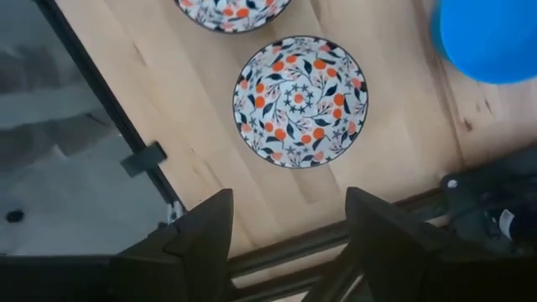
Prompt: Which way along the left-right axis of the frame is the hand from the blue bowl at x=483, y=29?
Response: left

Prompt: For the blue bowl at x=483, y=29 to end up at the patterned bowl at x=300, y=96, does it shift right or left?
Response: left

Prompt: Which way, up or down in the image, would the blue bowl at x=483, y=29 have to slide to end up at the patterned bowl at x=300, y=96?
Response: down

